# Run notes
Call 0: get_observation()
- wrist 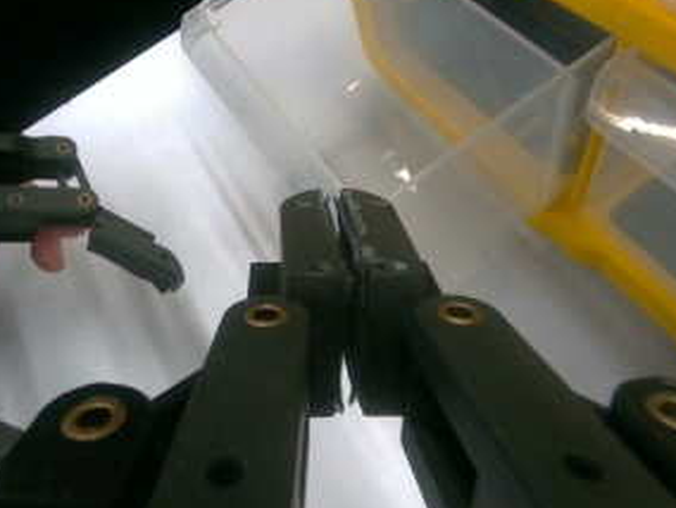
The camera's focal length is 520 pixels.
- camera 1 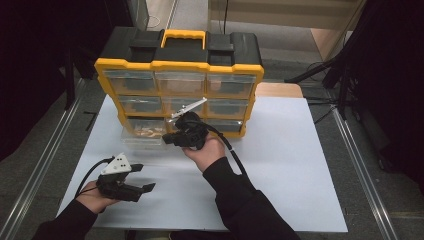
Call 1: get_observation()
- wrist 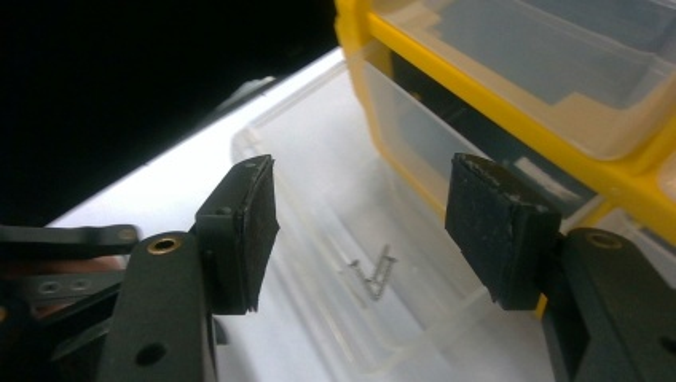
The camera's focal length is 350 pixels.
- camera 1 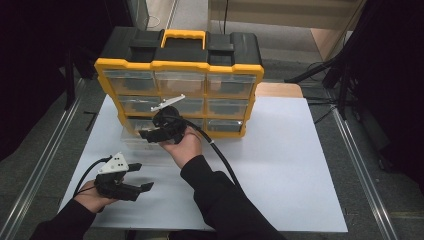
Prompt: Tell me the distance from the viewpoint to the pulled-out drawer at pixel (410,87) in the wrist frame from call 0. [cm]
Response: 25.6 cm.

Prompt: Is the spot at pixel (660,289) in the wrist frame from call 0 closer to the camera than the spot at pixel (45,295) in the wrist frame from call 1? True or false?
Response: False.

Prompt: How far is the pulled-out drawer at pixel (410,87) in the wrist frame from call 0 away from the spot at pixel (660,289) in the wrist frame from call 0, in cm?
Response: 13.9 cm.

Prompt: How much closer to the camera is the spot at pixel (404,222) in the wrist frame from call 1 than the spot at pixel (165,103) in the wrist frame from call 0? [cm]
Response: 9.0 cm.

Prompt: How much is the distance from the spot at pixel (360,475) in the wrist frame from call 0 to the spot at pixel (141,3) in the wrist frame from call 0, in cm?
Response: 38.9 cm.

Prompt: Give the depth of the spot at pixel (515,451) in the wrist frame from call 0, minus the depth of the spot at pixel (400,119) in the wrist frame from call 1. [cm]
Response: -12.2 cm.

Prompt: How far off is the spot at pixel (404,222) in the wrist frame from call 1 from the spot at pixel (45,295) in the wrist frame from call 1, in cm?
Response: 18.9 cm.

